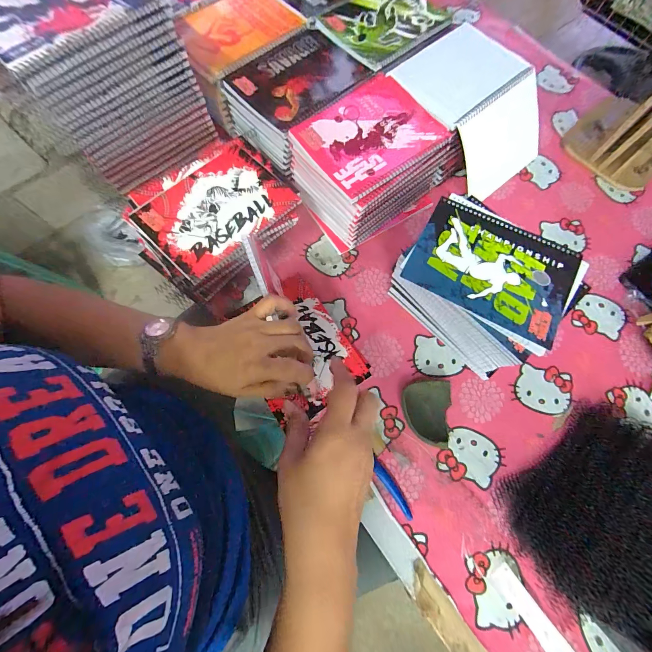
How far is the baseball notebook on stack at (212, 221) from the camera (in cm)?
45.9
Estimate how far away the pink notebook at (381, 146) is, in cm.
47.0
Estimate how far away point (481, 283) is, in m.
0.398
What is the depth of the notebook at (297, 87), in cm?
51.1
